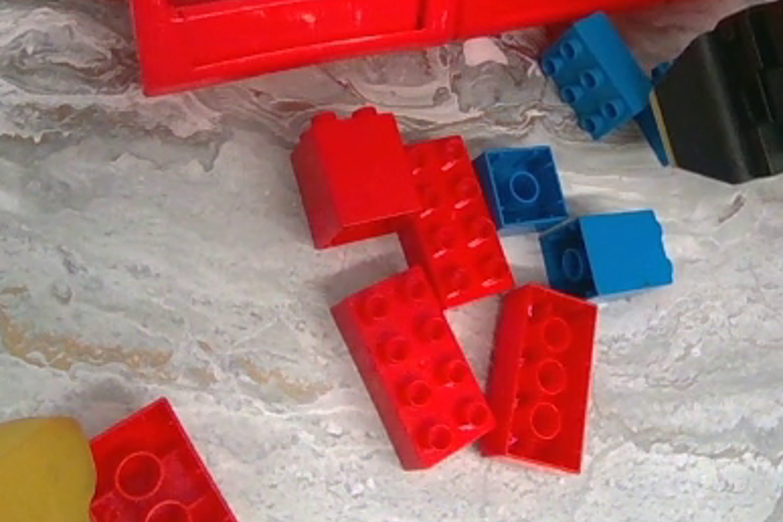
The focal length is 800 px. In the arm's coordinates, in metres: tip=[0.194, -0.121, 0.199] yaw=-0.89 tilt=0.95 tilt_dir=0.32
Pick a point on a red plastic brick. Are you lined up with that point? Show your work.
Red plastic brick: pixel (160, 512)
Where the gripper would land if lowered straight down: (220, 491)
Error right in the image: about -0.019 m
Error up in the image: about -0.006 m
Image right, in the arm's axes = (cos(yaw), sin(yaw)) = (cos(-0.89), sin(-0.89)) = (0.629, -0.777)
Image up, in the arm's axes = (-sin(yaw), cos(yaw)) = (0.777, 0.629)
Move = error right * image right + error up * image up = -0.019 * (0.629, -0.777) + (-0.006) * (0.777, 0.629) = (-0.017, 0.011) m
New position = tip + move = (0.194, -0.121) + (-0.017, 0.011) = (0.177, -0.110) m
Length of the move = sqrt((-0.017)^2 + 0.011^2) = 0.02025 m
Lined up (within 0.02 m)? 0.02025 >= 0.02, so no
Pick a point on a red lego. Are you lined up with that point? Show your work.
Red lego: pixel (541, 357)
Where the gripper would land if lowered straight down: (220, 491)
Error right in the image: about 0.106 m
Error up in the image: about 0.048 m
Image right, in the arm's axes = (cos(yaw), sin(yaw)) = (cos(-0.89), sin(-0.89)) = (0.629, -0.777)
Image up, in the arm's axes = (-sin(yaw), cos(yaw)) = (0.777, 0.629)
Move = error right * image right + error up * image up = 0.106 * (0.629, -0.777) + 0.048 * (0.777, 0.629) = (0.104, -0.052) m
New position = tip + move = (0.194, -0.121) + (0.104, -0.052) = (0.298, -0.173) m
Length of the move = sqrt(0.104^2 + (-0.052)^2) = 0.116 m
Lined up (within 0.02 m)? 0.116 >= 0.02, so no
